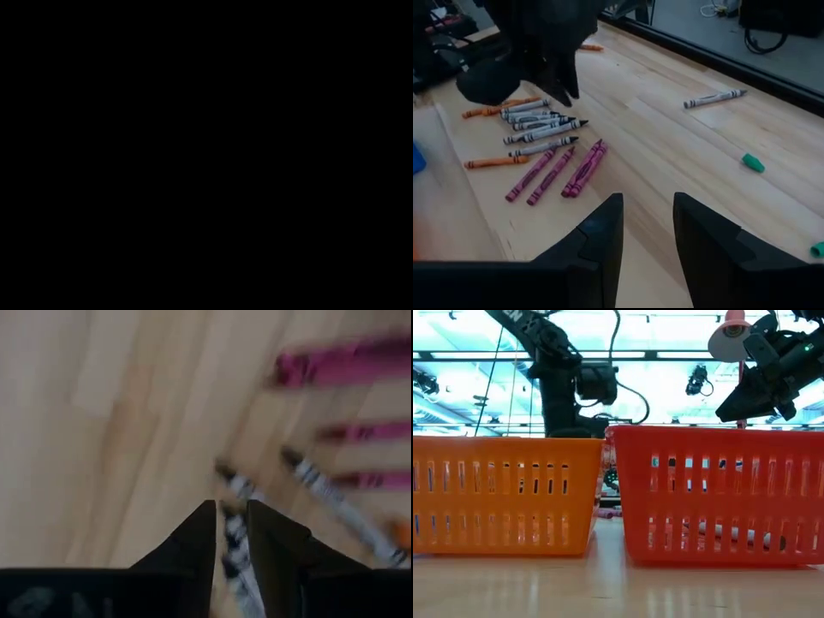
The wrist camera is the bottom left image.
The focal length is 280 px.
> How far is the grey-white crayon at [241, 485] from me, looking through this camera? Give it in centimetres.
approx. 14.4 cm
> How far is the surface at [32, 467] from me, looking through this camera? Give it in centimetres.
approx. 15.8 cm
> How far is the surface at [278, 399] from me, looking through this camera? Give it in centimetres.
approx. 13.6 cm
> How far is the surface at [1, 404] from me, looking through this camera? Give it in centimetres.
approx. 15.3 cm
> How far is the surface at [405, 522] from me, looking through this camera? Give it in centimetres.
approx. 13.8 cm
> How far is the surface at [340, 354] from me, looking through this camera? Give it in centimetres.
approx. 12.4 cm
